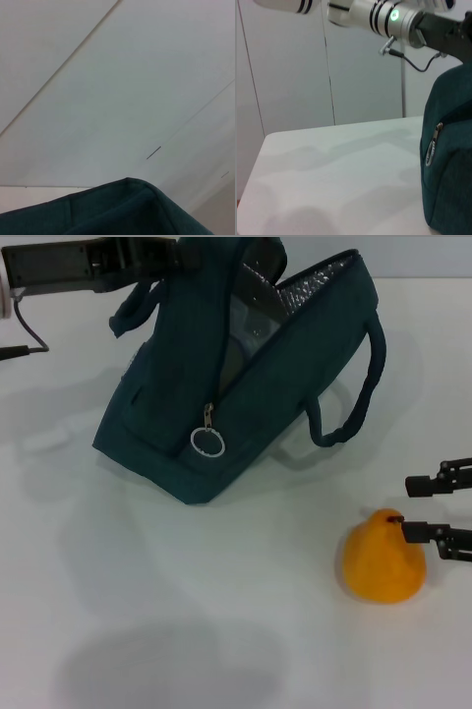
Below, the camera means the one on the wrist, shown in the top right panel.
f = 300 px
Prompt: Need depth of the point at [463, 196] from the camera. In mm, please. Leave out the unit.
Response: 309

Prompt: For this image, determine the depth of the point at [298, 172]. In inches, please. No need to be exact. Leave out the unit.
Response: 22

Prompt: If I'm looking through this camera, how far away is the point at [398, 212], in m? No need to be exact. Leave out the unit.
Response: 0.43

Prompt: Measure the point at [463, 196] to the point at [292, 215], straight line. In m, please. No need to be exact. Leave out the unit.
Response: 0.25

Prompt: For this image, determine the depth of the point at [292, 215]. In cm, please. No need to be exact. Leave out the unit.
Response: 43

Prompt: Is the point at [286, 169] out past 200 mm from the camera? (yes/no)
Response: yes

